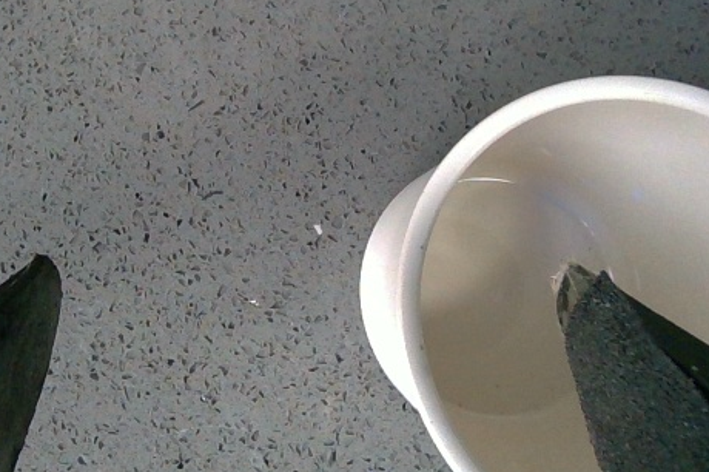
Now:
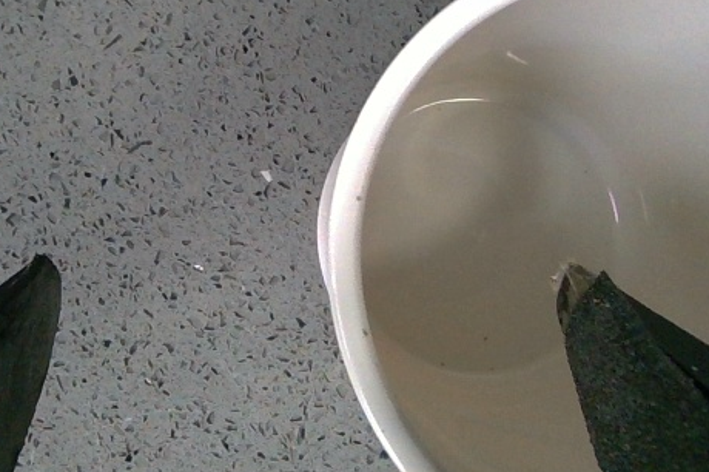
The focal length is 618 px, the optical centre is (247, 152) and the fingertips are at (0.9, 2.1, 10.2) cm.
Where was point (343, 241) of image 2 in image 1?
[409, 280]
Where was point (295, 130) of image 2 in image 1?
[344, 192]
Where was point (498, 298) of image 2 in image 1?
[511, 351]
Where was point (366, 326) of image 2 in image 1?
[422, 343]
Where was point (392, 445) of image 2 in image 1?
[447, 445]
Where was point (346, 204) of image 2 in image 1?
[412, 251]
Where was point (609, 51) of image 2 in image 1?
[611, 154]
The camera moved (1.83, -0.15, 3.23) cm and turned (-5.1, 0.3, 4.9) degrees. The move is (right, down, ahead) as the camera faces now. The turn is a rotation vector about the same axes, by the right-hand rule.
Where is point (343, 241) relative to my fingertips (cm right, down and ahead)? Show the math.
In image 1: (409, 280)
Lens distortion: small
With the camera's turn undone = (409, 280) rotated by (5.1, -0.3, -4.9) degrees = (411, 210)
Disparity in x = 411 - 343 = 68 px
Pixels from centre = 411 - 247 = 164 px
Depth = (focal length · move right - pixels from centre · move ahead) / disparity = (618 · 1.83 - 164 · 3.23) / 68 = (1130.94 - 529.72) / 68 = 601.22 / 68 = 8.8 cm
Right of the camera = (x - centre x) · depth / focal length = (343 - 247) · 8.8 / 618 = 1.4 cm
Down from the camera = (y - centre y) · depth / focal length = (241 - 152) · 8.8 / 618 = 1.3 cm
From the fingertips = (right, down, depth) - fingertips = (1.4, 1.3, 8.8) - (0.9, 2.1, 10.2) = (0.5, -0.8, -1.4) cm
Is that point where the fingertips would close? maybe
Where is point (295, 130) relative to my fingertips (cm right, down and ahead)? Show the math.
In image 1: (344, 192)
Lens distortion: small
With the camera's turn undone = (344, 192) rotated by (5.1, -0.3, -4.9) degrees = (341, 129)
Disparity in x = 341 - 295 = 46 px
Pixels from centre = 341 - 247 = 94 px
Depth = (focal length · move right - pixels from centre · move ahead) / disparity = (618 · 1.83 - 94 · 3.23) / 46 = (1130.94 - 303.62) / 46 = 827.32 / 46 = 18.0 cm
Right of the camera = (x - centre x) · depth / focal length = (295 - 247) · 18.0 / 618 = 1.4 cm
Down from the camera = (y - centre y) · depth / focal length = (130 - 152) · 18.0 / 618 = -0.6 cm
From the fingertips = (right, down, depth) - fingertips = (1.4, -0.6, 18.0) - (0.9, 2.1, 10.2) = (0.5, -2.7, 7.8) cm
Is that point where the fingertips would close? no
